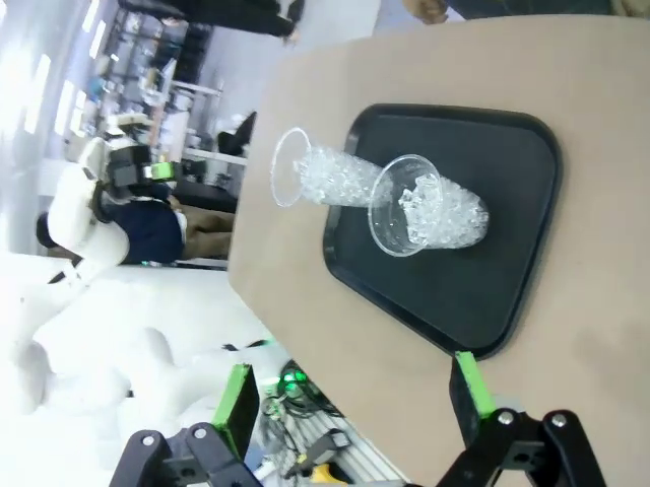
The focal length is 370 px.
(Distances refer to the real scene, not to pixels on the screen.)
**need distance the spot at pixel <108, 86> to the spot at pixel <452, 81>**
457.1 cm

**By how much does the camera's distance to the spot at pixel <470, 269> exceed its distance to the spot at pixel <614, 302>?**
15.0 cm

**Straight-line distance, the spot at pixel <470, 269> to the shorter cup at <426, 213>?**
11.5 cm

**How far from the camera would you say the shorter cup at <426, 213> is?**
31.8 cm

